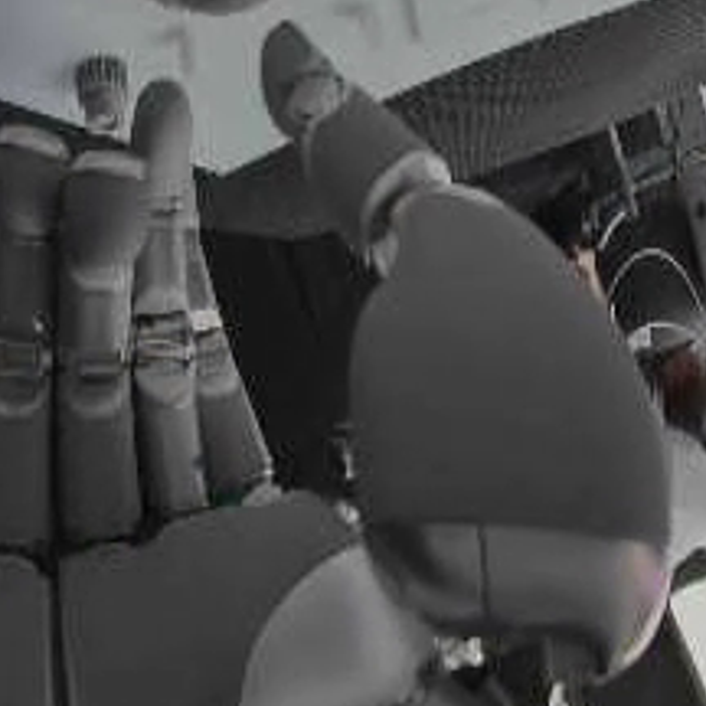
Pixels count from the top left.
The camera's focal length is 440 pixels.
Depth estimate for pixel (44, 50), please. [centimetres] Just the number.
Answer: 11.6
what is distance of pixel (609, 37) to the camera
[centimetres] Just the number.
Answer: 25.8
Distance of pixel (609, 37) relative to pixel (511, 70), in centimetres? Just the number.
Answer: 7.8
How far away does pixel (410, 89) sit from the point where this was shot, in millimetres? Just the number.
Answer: 271
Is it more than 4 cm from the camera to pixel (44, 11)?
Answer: Yes.
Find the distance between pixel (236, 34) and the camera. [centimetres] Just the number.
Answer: 15.2
